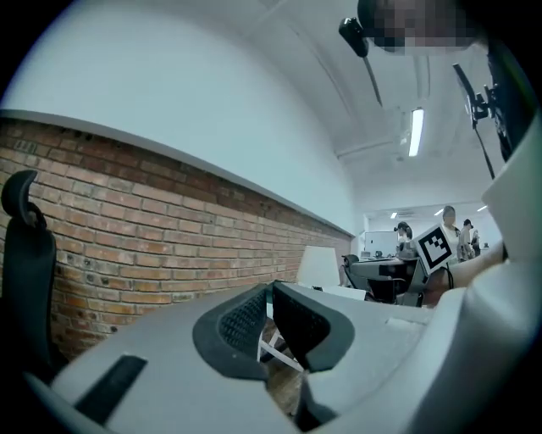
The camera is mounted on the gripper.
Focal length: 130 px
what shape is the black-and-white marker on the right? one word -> Square
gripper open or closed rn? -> It looks closed or nearly closed, with the two fingertips almost touching.
Depth reading at the spot at (318,266) (inches)? -> 21.1 inches
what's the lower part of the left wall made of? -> It looks like reddish-brown brick.
